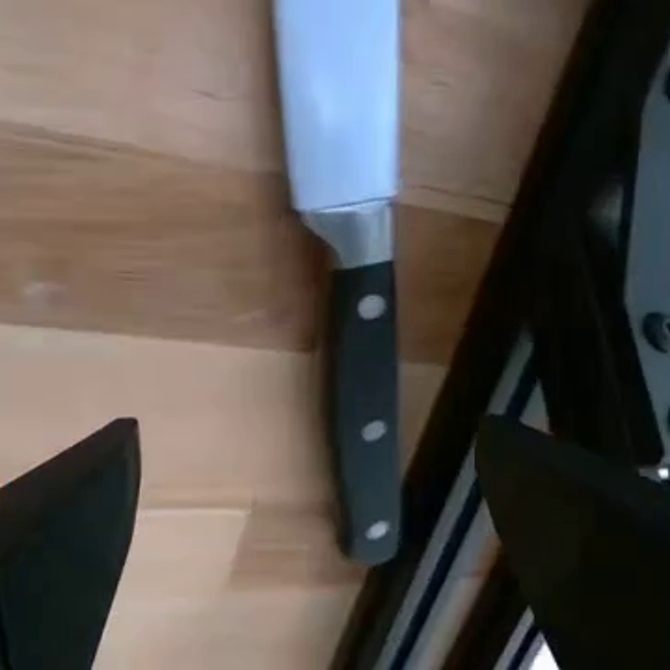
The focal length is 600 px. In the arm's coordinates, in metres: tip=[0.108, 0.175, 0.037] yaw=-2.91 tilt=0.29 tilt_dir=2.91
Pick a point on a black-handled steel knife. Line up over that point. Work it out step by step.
Black-handled steel knife: at (350, 280)
Going straight down, the gripper lands at: (237, 289)
Offset right in the image ≈ 0.027 m
Offset up in the image ≈ 0.005 m
Image right, in the arm's axes = (cos(yaw), sin(yaw)) = (cos(-2.91), sin(-2.91)) = (-0.973, -0.230)
Image up, in the arm's axes = (-sin(yaw), cos(yaw)) = (0.230, -0.973)
Move = offset right × image right + offset up × image up = 0.027 × (-0.973, -0.230) + 0.005 × (0.230, -0.973) = (-0.025, -0.011) m
Target = tip + move = (0.108, 0.175) + (-0.025, -0.011) = (0.083, 0.164) m
Distance to move = √((-0.025)² + (-0.011)²) = 0.027 m
Lined up already (within 0.02 m)? 0.027 ≥ 0.02, so no
